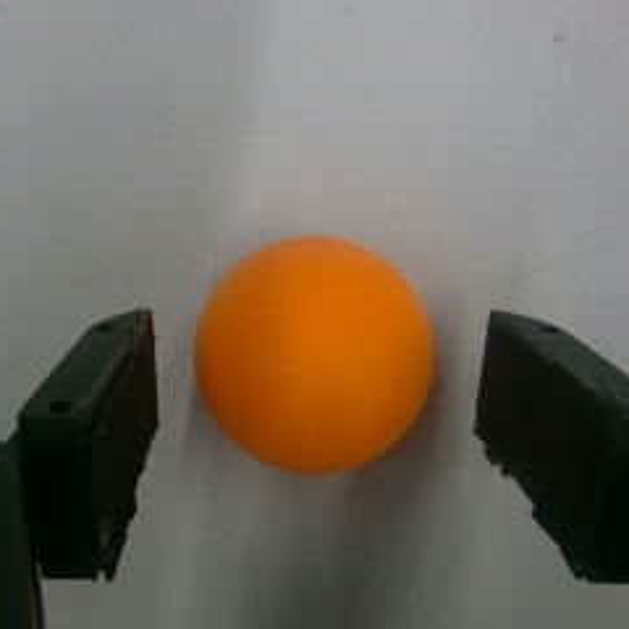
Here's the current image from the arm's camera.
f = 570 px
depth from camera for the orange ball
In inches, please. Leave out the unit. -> 3.4
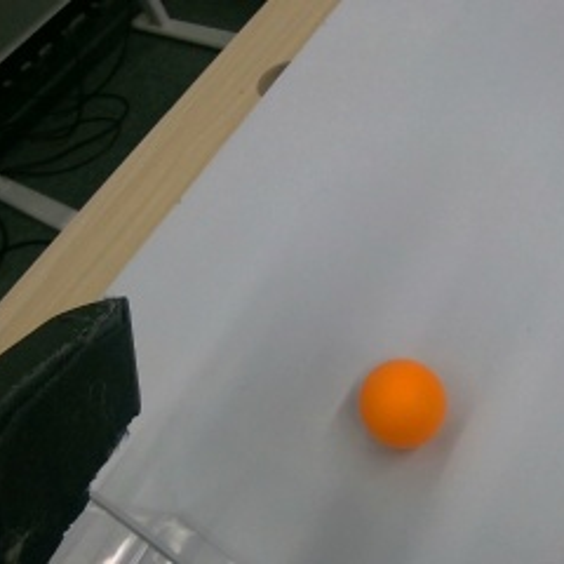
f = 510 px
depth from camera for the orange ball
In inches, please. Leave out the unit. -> 8.9
